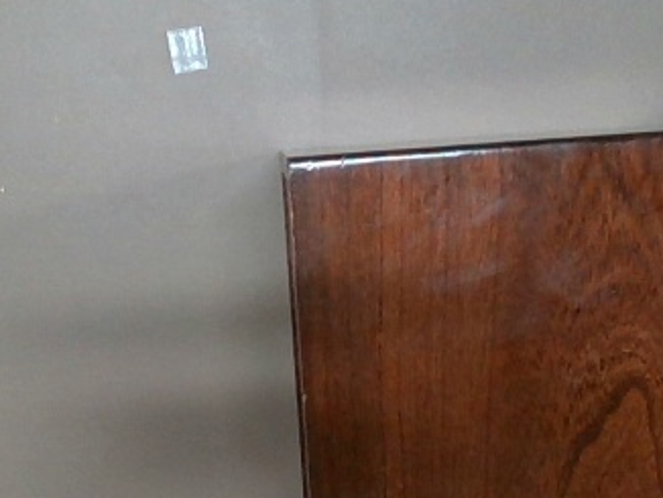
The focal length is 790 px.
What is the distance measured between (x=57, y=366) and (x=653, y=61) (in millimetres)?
480

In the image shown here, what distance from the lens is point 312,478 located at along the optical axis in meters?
0.377

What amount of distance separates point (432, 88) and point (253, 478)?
12.48 inches

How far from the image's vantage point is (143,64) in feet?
1.786

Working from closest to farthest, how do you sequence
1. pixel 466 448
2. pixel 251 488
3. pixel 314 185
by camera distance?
pixel 314 185 < pixel 466 448 < pixel 251 488

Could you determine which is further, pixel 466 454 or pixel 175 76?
pixel 175 76

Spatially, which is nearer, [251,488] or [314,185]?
[314,185]

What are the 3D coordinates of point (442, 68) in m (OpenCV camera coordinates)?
(0.075, -0.126, 0.565)

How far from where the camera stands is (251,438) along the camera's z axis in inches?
23.23

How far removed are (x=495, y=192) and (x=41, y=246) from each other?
1.121ft

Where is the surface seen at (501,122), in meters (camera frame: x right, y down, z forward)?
(0.118, -0.088, 0.574)

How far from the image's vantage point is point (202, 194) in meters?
0.561

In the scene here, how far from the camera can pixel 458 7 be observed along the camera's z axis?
56.0cm

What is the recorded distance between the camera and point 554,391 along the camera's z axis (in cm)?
38.2

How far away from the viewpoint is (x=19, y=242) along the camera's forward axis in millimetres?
553

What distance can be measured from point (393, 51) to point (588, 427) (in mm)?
293

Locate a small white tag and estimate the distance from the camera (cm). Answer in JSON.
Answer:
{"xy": [188, 51], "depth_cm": 54.6}

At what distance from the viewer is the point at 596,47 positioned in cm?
57.3
